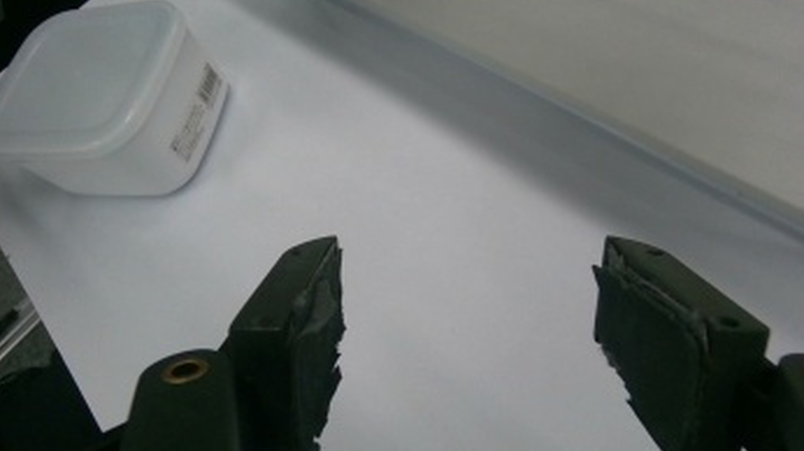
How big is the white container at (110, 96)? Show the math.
Physical size: about 13.5 cm
Edges: (17, 54), (211, 137)
Size in pixels = sqrt((211 - 17)^2 + (137 - 54)^2) = 211 px
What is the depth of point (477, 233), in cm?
25.8
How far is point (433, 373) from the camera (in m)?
0.235
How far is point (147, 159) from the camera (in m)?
0.294
